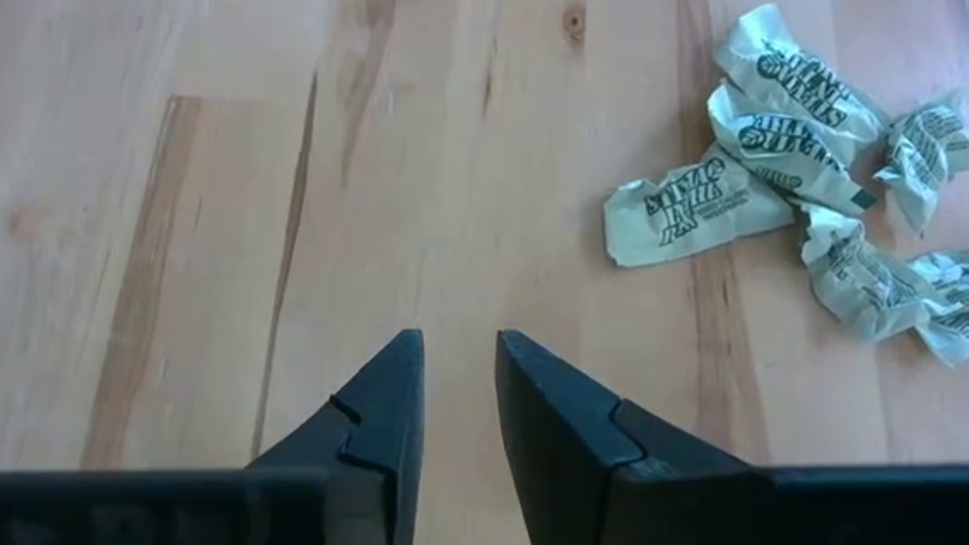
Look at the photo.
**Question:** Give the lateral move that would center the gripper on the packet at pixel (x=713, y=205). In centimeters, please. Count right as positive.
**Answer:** 7.8

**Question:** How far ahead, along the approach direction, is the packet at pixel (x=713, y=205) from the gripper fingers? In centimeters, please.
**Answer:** 6.6

